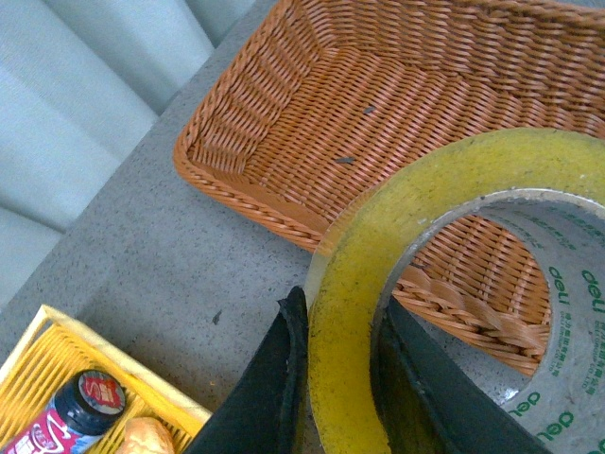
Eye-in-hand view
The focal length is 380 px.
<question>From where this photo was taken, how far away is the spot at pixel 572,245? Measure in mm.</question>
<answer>Around 109mm.</answer>
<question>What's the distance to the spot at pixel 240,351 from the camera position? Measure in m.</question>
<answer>Around 0.301m.</answer>
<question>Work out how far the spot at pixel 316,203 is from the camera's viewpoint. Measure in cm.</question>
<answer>Around 32.4cm.</answer>
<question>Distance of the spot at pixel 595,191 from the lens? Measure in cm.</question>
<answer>Around 8.3cm.</answer>
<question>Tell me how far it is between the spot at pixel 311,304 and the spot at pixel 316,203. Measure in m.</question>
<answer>Around 0.243m.</answer>
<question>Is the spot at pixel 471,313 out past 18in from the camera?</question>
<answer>Nope.</answer>
